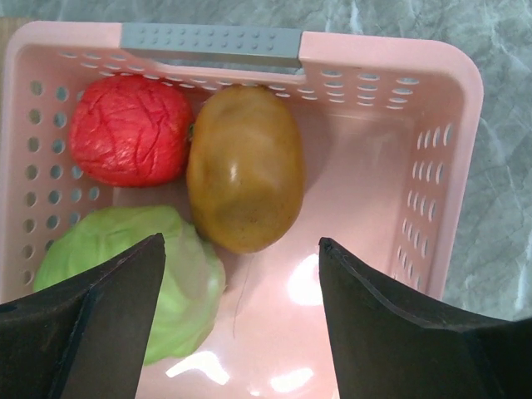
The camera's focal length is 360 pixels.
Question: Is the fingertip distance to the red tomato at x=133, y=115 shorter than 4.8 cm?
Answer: No

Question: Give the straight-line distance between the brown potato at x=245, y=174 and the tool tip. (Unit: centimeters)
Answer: Around 3.7 cm

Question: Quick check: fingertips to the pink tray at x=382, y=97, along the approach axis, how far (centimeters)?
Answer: Around 6.4 cm

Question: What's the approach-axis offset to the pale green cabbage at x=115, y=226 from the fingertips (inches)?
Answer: Around 0.8 in

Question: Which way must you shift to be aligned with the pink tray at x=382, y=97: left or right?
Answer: Right

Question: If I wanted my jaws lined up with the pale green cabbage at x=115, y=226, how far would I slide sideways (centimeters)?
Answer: Left 6.2 cm

